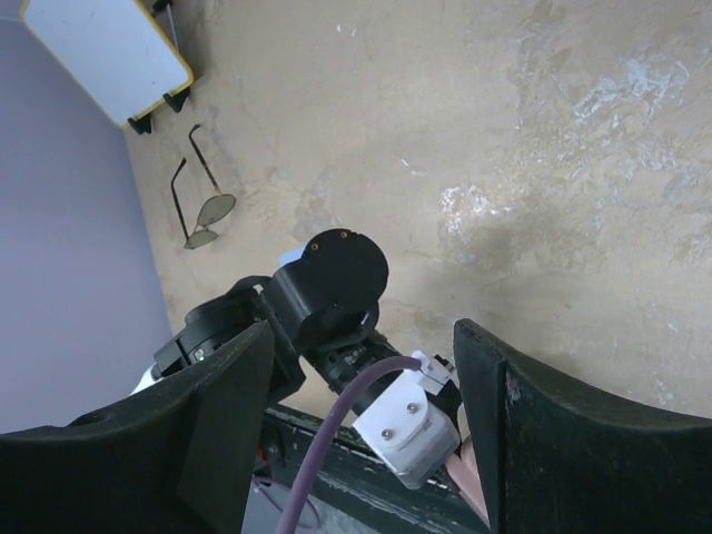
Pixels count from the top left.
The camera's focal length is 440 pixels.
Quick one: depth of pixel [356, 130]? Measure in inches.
Around 17.9 inches.
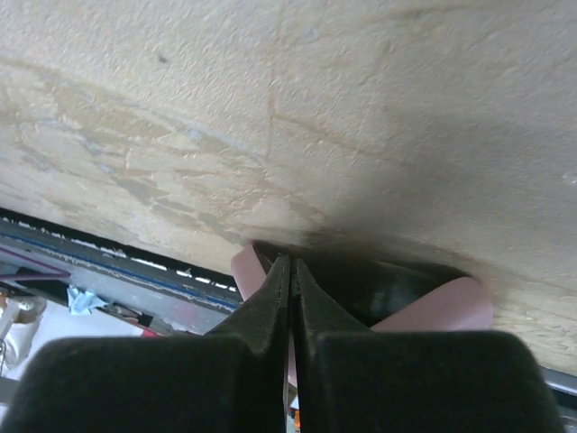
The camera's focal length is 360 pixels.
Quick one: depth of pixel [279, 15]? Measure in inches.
Around 2.5 inches.
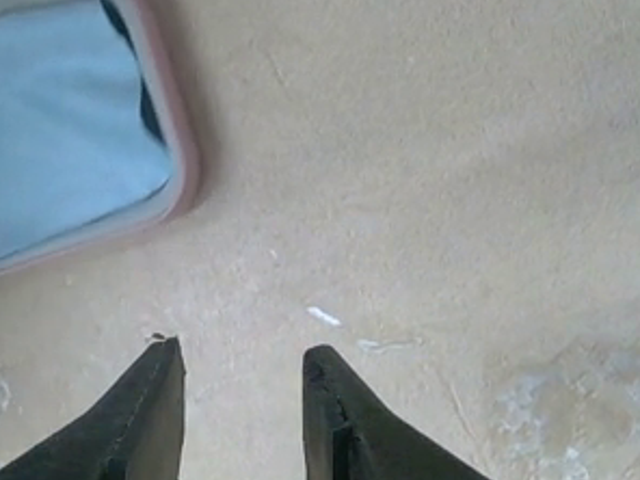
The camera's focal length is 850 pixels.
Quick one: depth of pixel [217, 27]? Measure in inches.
Around 9.2 inches.
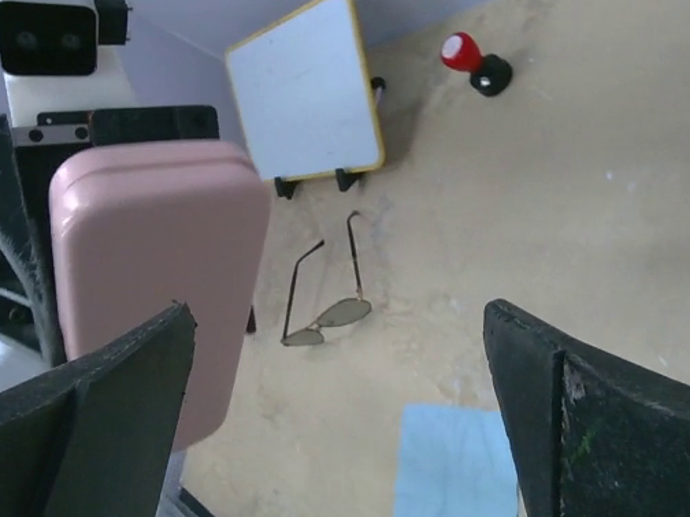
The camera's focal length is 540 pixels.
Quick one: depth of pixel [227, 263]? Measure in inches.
Around 7.8 inches.
